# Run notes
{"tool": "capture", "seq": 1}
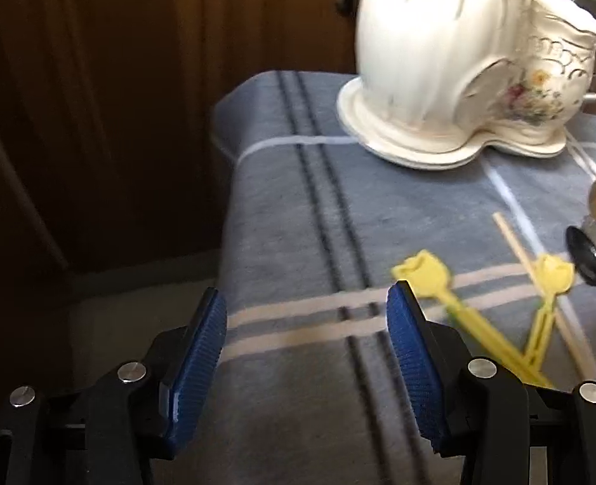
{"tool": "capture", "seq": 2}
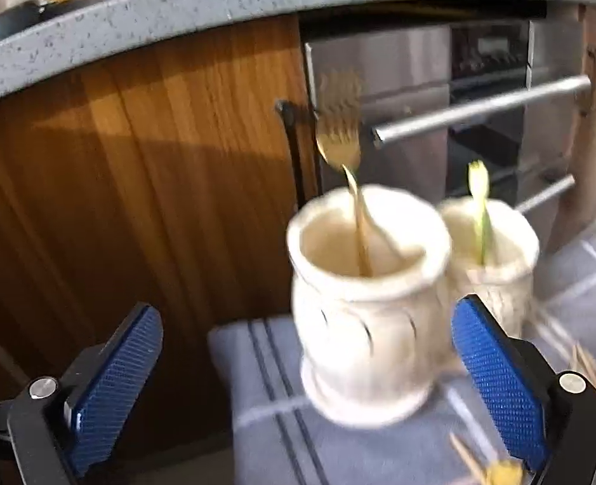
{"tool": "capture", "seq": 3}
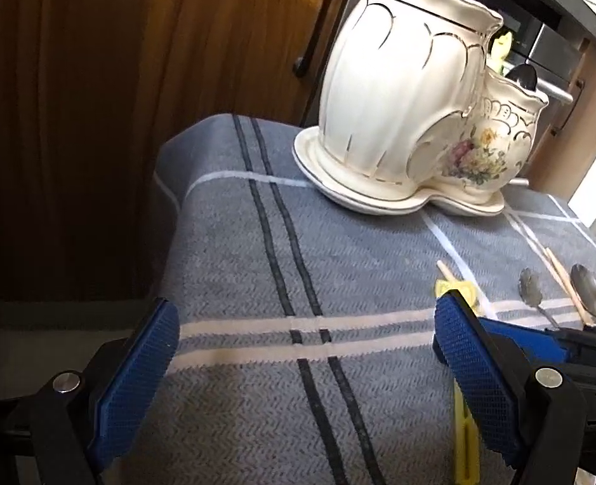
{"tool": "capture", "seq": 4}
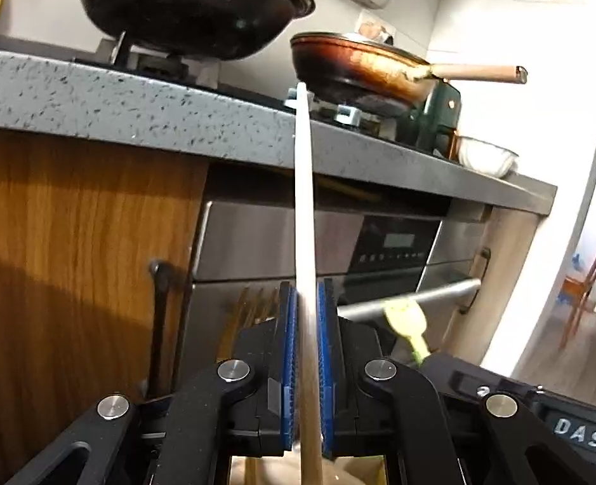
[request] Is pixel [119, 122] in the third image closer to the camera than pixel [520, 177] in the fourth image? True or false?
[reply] True.
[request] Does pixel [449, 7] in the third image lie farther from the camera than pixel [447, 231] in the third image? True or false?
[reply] False.
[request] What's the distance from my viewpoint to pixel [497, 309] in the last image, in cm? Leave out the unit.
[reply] 99.7
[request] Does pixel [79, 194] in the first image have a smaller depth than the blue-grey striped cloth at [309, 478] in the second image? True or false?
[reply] False.
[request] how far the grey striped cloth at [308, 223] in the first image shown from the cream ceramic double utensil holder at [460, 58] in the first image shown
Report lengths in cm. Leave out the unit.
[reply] 11.5
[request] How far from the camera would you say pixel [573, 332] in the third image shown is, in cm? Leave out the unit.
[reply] 15.9
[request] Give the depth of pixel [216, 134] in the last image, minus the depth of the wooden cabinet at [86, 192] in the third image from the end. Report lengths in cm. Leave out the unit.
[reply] -8.2
